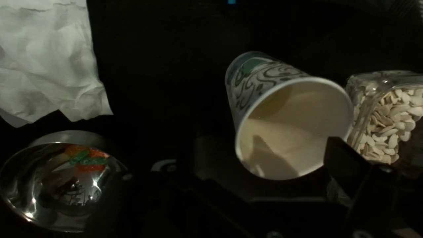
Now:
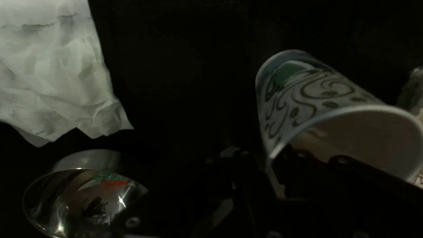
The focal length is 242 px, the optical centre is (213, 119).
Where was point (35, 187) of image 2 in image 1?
[14, 160]
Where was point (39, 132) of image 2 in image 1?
[19, 112]
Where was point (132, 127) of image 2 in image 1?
[111, 113]
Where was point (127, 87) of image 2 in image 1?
[110, 75]
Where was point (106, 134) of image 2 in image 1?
[86, 118]
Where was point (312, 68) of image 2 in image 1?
[271, 61]
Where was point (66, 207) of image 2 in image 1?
[41, 184]
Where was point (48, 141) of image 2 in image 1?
[26, 122]
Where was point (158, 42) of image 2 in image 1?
[142, 36]
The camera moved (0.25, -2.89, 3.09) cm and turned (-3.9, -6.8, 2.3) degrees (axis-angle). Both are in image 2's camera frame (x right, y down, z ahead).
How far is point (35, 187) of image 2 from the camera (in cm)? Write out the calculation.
In image 1: (14, 160)
Lens distortion: small
With the camera's turn undone = (14, 160) rotated by (3.9, 6.8, -2.3) degrees = (61, 147)
Shift in y = 147 - 187 = -40 px
Pixels from centre = 147 - 119 = 28 px
Depth = (focal length · move down - pixels from centre · move ahead) / shift = (242 · (-2.89) - 28 · 3.09) / (-40) = (-699.38 - 86.52) / (-40) = -785.9 / (-40) = 19.6 cm
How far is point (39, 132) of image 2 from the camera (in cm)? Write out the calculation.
In image 1: (19, 112)
Lens distortion: small
With the camera's turn undone = (19, 112) rotated by (3.9, 6.8, -2.3) degrees = (61, 103)
Shift in y = 103 - 132 = -29 px
Pixels from centre = 103 - 119 = -16 px
Depth = (focal length · move down - pixels from centre · move ahead) / shift = (242 · (-2.89) - (-16) · 3.09) / (-29) = (-699.38 - (-49.44)) / (-29) = -649.94 / (-29) = 22.4 cm
